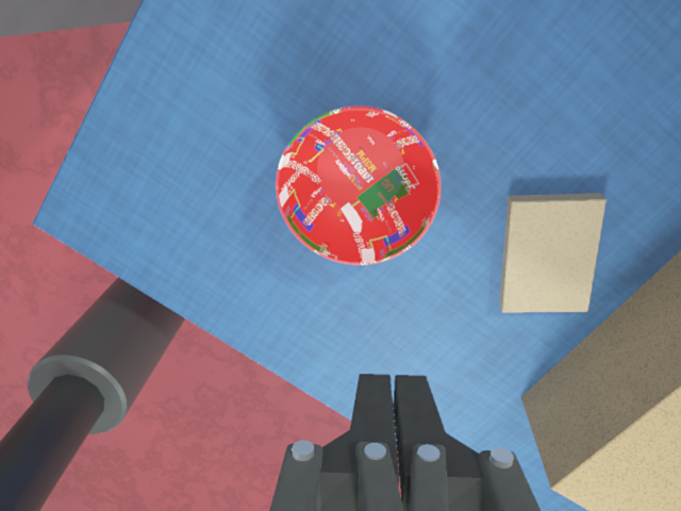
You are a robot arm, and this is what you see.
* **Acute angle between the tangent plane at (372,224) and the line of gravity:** 38°
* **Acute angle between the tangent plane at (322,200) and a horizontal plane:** 46°
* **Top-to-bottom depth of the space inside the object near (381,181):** 43 millimeters
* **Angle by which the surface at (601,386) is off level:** 90°
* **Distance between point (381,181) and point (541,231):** 118 millimeters
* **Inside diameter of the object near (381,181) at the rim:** 100 millimeters
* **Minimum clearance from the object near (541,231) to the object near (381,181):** 62 millimeters
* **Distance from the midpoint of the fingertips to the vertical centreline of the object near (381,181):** 25 millimeters
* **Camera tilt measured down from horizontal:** 63°
